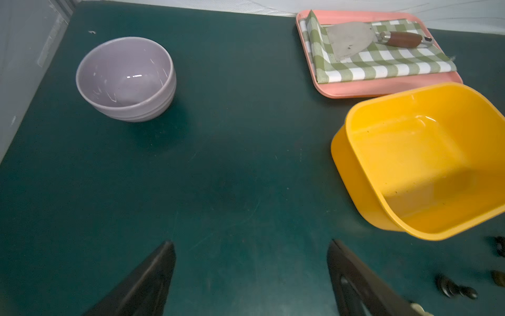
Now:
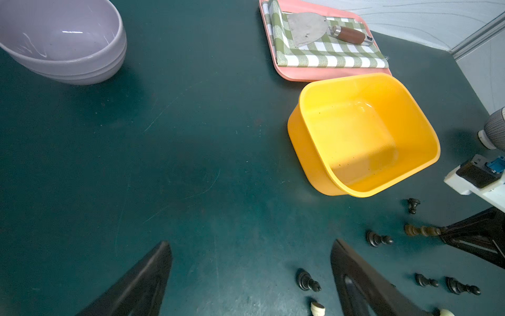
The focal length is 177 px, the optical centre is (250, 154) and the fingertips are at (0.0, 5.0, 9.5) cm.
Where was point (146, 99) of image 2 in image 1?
[192, 129]
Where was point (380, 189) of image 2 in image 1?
[455, 232]
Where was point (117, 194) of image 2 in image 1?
[168, 221]
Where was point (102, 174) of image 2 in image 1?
[156, 201]
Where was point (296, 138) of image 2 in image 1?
[342, 162]
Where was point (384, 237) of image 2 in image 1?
[464, 289]
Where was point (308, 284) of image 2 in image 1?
out of view
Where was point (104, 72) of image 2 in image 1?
[159, 110]
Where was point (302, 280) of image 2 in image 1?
out of view
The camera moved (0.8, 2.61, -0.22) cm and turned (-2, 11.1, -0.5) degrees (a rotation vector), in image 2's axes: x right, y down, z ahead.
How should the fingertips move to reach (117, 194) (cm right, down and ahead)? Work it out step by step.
In image 1: (168, 221)
Lens distortion: small, but non-square pixels can throw off triangulation
Depth: about 20.0 cm
Right of the camera: about -15.0 cm
Down from the camera: about 4.3 cm
From the fingertips = (right, down, depth) - fingertips = (-15.0, 4.3, 20.0) - (0.0, 5.0, 9.5) = (-15.0, -0.7, 10.5) cm
Would closing now pinch that exact spot? no
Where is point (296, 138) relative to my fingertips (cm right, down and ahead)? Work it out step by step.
In image 1: (342, 162)
Lens distortion: small
Corrected for the turn = (342, 162) rotated by (2, -11.1, 0.5) degrees = (302, 156)
Disparity in y = 156 - 138 = 18 px
Pixels from centre = 156 - 154 = 2 px
Depth = (focal length * move down - pixels from centre * move ahead) / disparity = (177 * 2.61 - 2 * (-0.22)) / 18 = (461.97 - (-0.44)) / 18 = 462.41 / 18 = 25.7 cm
Right of the camera: about 6.8 cm
Down from the camera: about -2.2 cm
From the fingertips = (right, down, depth) - fingertips = (6.8, -2.2, 25.7) - (0.0, 5.0, 9.5) = (6.8, -7.2, 16.2) cm
Would closing now pinch that exact spot? no
